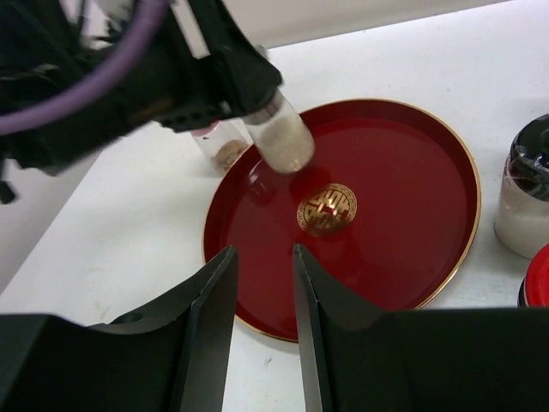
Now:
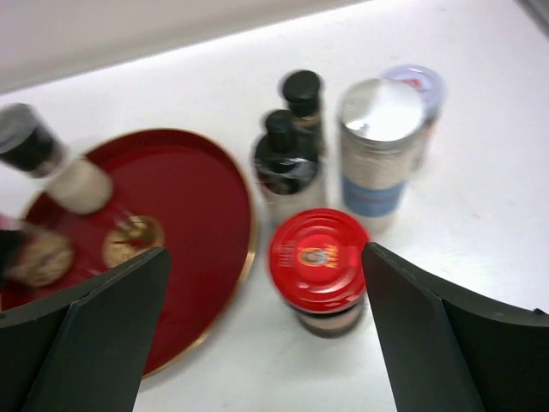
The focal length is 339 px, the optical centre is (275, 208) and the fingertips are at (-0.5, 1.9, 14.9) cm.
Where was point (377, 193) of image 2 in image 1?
out of view
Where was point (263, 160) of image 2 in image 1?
[529, 150]
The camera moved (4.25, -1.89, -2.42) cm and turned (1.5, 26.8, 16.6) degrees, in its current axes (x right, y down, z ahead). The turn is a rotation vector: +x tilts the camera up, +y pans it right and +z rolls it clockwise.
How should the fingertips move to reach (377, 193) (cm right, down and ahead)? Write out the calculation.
Match in image 1: out of view, so can't triangulate
Depth by eye: about 27.5 cm
Right of the camera = (x - centre x) * depth / focal length = (377 - 275) * 27.5 / 339 = 8.3 cm
Down from the camera = (y - centre y) * depth / focal length = (193 - 208) * 27.5 / 339 = -1.2 cm
From the fingertips = (right, down, depth) - fingertips = (8.3, -1.2, 27.5) - (-0.5, 1.9, 14.9) = (8.8, -3.1, 12.6) cm
Would closing now pinch that exact spot? no
